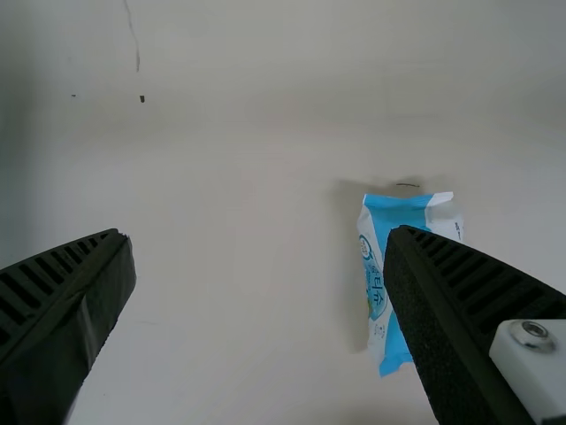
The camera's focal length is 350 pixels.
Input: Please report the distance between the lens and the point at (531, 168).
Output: 0.347 m
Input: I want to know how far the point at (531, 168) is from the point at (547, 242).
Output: 0.075 m
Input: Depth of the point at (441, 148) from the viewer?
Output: 0.336 m
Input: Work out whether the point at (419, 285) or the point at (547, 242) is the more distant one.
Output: the point at (547, 242)
